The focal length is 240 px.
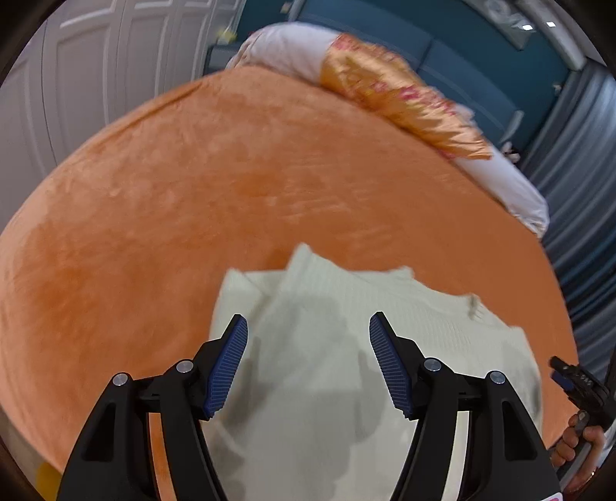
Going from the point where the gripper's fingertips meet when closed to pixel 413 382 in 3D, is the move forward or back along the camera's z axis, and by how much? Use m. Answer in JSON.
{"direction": "back", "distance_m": 0.062}

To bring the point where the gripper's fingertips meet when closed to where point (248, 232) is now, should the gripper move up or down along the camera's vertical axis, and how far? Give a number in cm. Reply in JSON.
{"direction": "up", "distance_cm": 6.3}

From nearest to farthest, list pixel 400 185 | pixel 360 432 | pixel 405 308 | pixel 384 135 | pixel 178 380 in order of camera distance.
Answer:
pixel 178 380 < pixel 360 432 < pixel 405 308 < pixel 400 185 < pixel 384 135

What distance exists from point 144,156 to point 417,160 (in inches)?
25.20

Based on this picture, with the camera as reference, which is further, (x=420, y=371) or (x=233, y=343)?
(x=233, y=343)

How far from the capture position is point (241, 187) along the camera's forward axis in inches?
11.01

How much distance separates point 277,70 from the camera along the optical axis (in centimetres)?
68.9

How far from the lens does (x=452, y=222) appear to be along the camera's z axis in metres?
0.443

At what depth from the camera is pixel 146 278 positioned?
175mm

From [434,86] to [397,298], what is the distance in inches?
64.67

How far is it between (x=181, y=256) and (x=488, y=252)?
59.4 cm

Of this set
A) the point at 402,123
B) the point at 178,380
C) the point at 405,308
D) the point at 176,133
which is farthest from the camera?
the point at 402,123

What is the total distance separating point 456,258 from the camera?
37.1 centimetres

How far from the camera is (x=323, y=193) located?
13.02 inches

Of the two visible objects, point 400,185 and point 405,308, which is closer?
point 405,308

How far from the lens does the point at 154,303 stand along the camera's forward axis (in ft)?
0.548

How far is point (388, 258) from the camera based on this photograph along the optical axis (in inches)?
11.83

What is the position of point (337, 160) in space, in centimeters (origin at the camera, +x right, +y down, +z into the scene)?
(4.8, -17.7, 40.3)

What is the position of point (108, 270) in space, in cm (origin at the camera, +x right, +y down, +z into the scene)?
(-18.5, 1.0, 16.1)

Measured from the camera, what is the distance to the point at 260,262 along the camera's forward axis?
0.753ft

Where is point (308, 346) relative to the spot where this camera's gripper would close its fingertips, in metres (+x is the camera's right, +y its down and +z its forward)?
(-0.002, 0.035, 0.051)

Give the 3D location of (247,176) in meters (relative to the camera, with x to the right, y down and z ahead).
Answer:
(-0.083, -0.108, 0.295)

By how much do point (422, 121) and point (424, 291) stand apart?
72.2 cm

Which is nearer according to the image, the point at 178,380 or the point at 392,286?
the point at 178,380

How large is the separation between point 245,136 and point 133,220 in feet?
0.780

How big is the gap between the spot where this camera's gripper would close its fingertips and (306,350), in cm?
6.1

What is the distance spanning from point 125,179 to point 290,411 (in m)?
0.310
